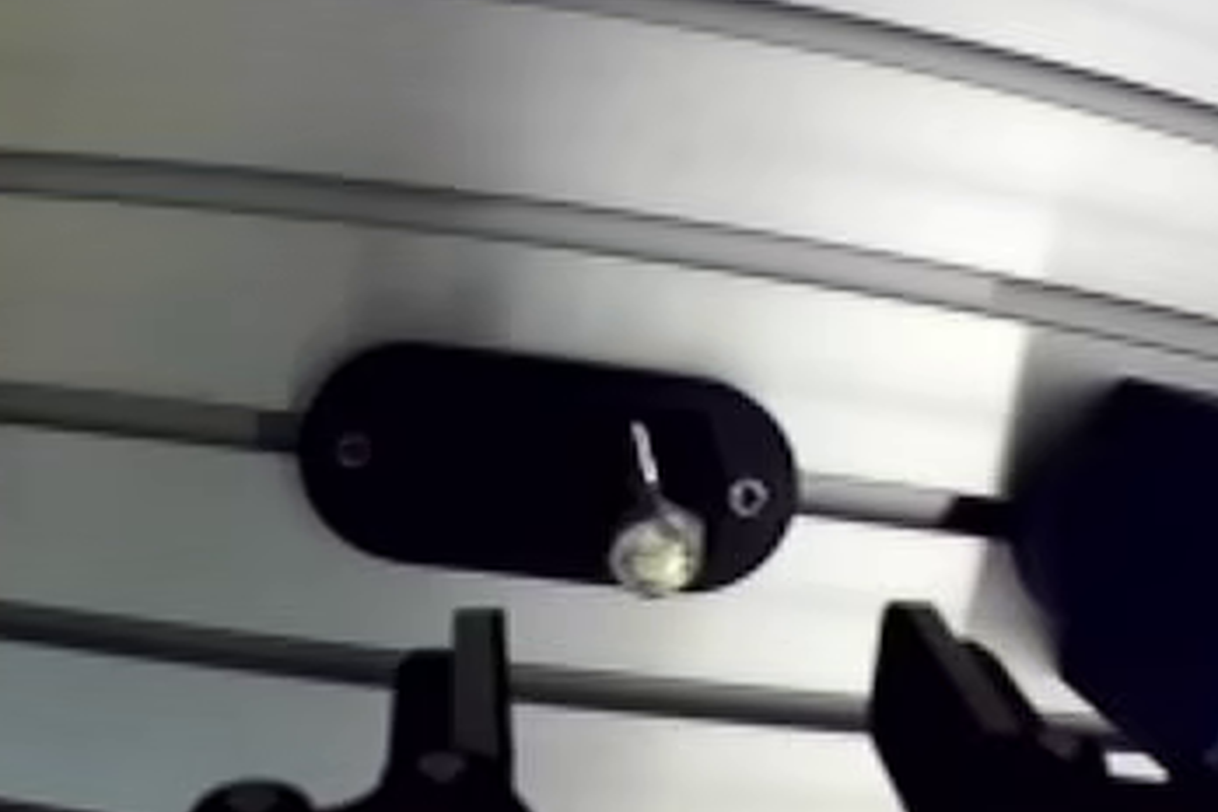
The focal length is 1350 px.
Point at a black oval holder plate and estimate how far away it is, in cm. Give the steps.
Pixel: (467, 446)
Endpoints: (298, 440), (796, 496)
Apparent size = sqrt((796 - 298)^2 + (496 - 440)^2) = 501 px
Actual size ≈ 10.5 cm
Depth = focal length * actual size / apparent size = 1350 * 10.5 / 501 = 28.3 cm
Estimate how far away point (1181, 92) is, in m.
0.266
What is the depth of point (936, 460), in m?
0.287
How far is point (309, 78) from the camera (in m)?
0.264
